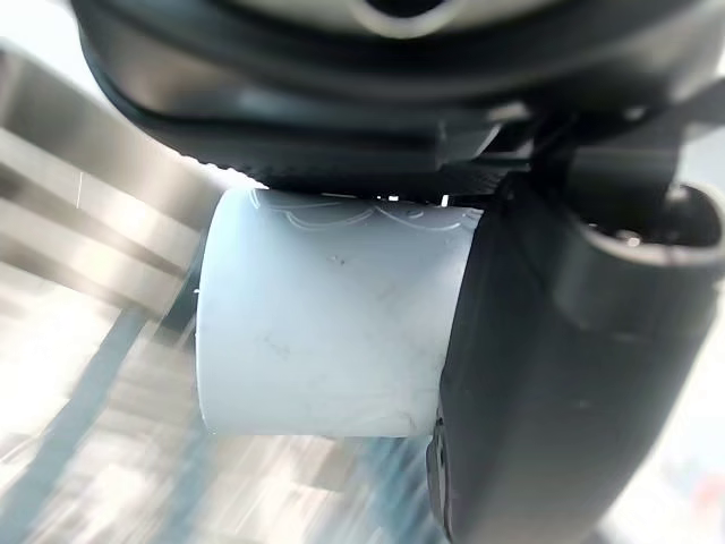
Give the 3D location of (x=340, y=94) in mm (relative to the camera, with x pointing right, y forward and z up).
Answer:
(-5, 47, 27)

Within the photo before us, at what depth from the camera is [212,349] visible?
72mm

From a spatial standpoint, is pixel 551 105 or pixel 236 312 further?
pixel 236 312

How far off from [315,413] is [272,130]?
2.29 inches

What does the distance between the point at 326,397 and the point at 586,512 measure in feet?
0.176

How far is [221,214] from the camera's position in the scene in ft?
0.255

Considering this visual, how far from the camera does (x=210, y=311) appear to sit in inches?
2.83

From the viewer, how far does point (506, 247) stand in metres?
0.054

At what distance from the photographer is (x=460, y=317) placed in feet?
0.225

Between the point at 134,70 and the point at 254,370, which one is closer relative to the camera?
the point at 134,70

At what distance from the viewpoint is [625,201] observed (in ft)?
0.154

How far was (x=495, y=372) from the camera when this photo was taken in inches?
2.27

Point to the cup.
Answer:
[318,330]

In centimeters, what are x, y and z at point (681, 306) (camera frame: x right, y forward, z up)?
(3.8, 4.2, -0.2)

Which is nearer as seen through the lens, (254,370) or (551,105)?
(551,105)

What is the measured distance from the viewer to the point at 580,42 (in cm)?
3.9

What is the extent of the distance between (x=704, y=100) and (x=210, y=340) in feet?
0.297

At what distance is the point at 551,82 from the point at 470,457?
0.209ft
